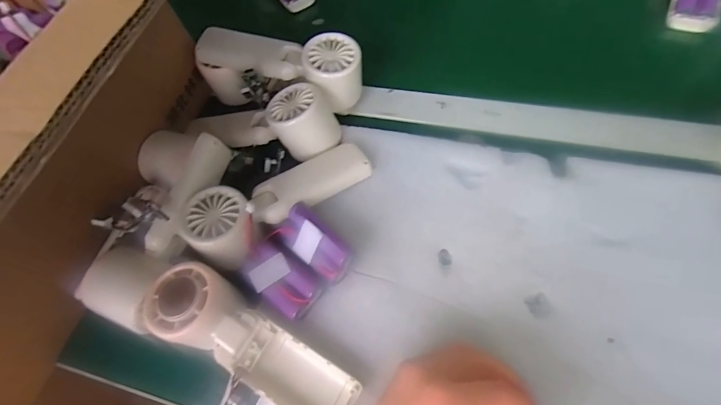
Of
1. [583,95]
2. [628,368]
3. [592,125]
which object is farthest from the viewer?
[583,95]

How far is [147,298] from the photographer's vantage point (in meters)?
0.276

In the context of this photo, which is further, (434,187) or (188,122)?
(188,122)

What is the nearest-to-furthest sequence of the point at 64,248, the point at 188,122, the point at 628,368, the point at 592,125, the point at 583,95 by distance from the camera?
the point at 628,368 → the point at 64,248 → the point at 592,125 → the point at 188,122 → the point at 583,95

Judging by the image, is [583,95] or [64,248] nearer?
[64,248]

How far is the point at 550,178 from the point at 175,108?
35.9 centimetres

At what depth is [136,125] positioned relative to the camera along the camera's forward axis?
0.325 m

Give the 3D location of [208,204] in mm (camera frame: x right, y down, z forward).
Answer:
(-122, 1, 304)

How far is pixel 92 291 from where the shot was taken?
0.303m

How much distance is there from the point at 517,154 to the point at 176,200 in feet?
0.978

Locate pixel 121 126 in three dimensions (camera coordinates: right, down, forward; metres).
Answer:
(-0.192, -0.061, 0.305)

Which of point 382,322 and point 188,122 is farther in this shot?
point 188,122

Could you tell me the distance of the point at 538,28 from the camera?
0.567 meters

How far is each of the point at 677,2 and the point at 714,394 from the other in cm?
38.4

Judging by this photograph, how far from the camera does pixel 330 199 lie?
0.335m

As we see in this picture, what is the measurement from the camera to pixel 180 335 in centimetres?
26.4

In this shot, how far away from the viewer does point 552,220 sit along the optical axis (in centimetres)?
30.9

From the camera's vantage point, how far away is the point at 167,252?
313 millimetres

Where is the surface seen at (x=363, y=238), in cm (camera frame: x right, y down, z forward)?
(0.2, 3.1, 32.0)

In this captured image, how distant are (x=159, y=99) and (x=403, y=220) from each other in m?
0.249

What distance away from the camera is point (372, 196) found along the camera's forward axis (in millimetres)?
336

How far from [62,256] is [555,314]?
376 millimetres

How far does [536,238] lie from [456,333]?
101 millimetres
